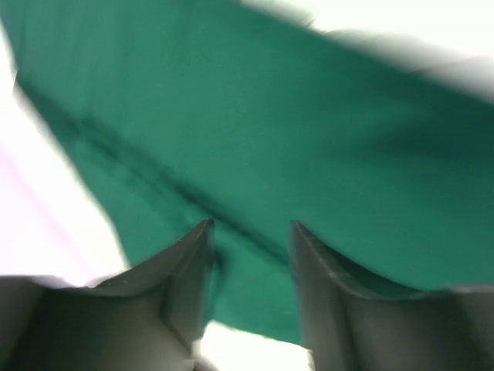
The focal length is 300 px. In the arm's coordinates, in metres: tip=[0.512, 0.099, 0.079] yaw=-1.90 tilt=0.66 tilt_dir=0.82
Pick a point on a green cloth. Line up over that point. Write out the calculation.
Green cloth: at (193, 110)
Spot straight below the gripper: (309, 170)
Error right in the picture ≈ -0.094 m
Error up in the picture ≈ 0.020 m
Picture right, in the arm's axes = (cos(yaw), sin(yaw)) = (cos(-1.90), sin(-1.90)) = (-0.323, -0.946)
Picture up, in the arm's axes = (-sin(yaw), cos(yaw)) = (0.946, -0.323)
Move = error right * picture right + error up * picture up = -0.094 * (-0.323, -0.946) + 0.020 * (0.946, -0.323) = (0.049, 0.082) m
Target = tip + move = (0.512, 0.099) + (0.049, 0.082) = (0.561, 0.181) m
Length of the move = sqrt(0.049^2 + 0.082^2) = 0.096 m
Lined up before moving (within 0.02 m)? 0.096 >= 0.02, so no
